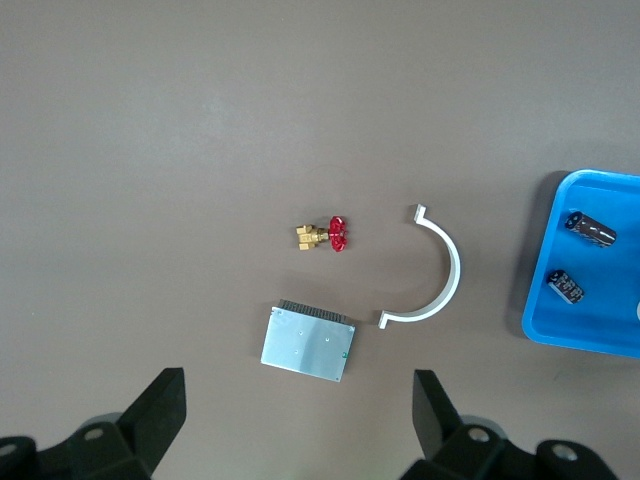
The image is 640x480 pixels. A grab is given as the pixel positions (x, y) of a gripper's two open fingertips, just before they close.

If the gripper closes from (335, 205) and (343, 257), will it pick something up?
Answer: Yes

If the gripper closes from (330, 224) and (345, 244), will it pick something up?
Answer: No

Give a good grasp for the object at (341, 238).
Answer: [[324, 234], [351, 230]]

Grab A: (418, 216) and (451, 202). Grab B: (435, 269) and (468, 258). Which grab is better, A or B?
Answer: B

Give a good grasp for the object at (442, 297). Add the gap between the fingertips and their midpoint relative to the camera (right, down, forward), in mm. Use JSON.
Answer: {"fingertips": [[439, 278], [460, 283]], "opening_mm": 33, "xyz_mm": [196, 57, 597]}

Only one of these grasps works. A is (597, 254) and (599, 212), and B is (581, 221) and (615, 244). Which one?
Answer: A

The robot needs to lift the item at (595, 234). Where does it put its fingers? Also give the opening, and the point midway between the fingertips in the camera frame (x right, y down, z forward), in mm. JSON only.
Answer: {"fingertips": [[576, 242], [595, 214]], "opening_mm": 47, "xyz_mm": [388, -23, 568]}

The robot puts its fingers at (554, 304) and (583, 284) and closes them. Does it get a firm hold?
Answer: Yes

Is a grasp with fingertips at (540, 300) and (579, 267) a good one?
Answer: Yes

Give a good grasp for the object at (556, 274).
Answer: [[547, 295], [573, 274]]

